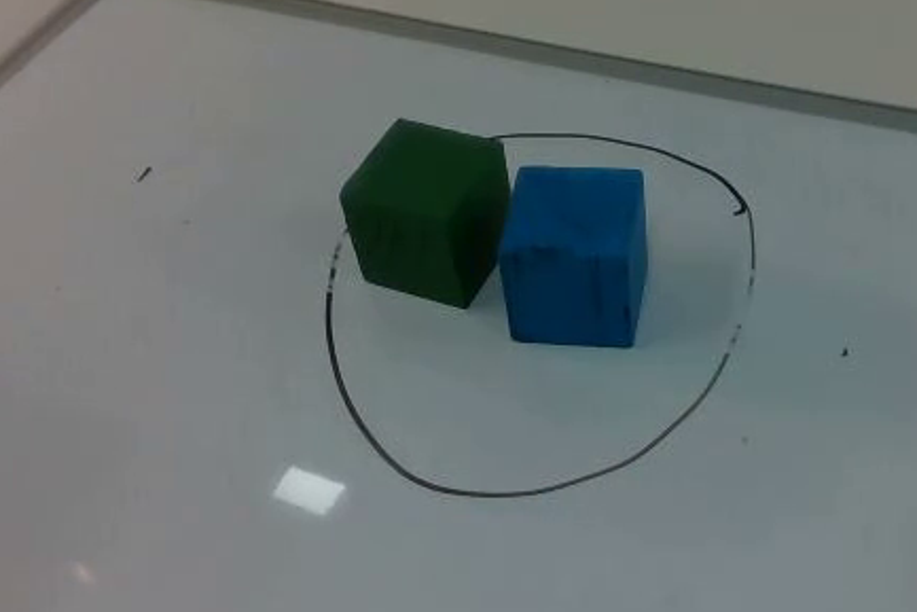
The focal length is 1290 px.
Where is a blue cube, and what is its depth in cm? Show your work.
Location: (574, 236)
Edge pixels: (569, 345), (577, 167)
Apparent size = √((577 - 569)² + (345 - 167)²) = 178 px
Actual size ≈ 6.7 cm
Distance = focal length · actual size / apparent size = 1290 · 6.7 / 178 = 48.6 cm
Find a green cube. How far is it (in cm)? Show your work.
Location: (424, 204)
Edge pixels: (403, 292), (441, 129)
Apparent size = √((441 - 403)² + (292 - 129)²) = 167 px
Actual size ≈ 6.6 cm
Distance = focal length · actual size / apparent size = 1290 · 6.6 / 167 = 51.0 cm
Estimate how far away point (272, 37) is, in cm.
65.3
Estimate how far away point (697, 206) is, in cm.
54.7
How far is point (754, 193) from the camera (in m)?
0.551
